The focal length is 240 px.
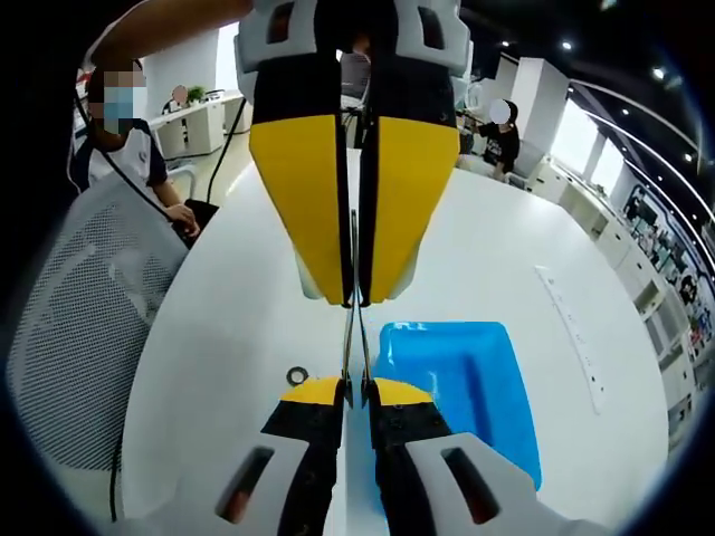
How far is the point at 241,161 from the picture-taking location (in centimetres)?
225.9

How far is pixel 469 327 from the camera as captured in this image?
18.5cm

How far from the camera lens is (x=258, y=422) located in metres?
0.150

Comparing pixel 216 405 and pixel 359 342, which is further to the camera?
pixel 359 342

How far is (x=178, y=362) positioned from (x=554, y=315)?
49.8 centimetres

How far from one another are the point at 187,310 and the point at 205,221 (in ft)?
1.972

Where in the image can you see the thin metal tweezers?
[348,336]

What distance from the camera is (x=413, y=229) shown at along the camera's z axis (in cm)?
5.6

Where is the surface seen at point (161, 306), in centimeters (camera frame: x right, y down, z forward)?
(-22.8, 3.8, 19.9)

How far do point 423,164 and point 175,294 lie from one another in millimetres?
288

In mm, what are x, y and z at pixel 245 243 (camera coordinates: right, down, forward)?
(-153, -39, 289)

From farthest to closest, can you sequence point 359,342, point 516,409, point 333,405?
point 359,342
point 516,409
point 333,405

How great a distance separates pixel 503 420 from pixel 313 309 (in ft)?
0.705

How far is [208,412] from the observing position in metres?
0.143

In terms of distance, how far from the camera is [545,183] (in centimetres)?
229.0

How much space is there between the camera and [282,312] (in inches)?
9.01

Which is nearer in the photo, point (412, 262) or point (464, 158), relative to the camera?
point (412, 262)

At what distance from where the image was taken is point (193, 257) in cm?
25.8
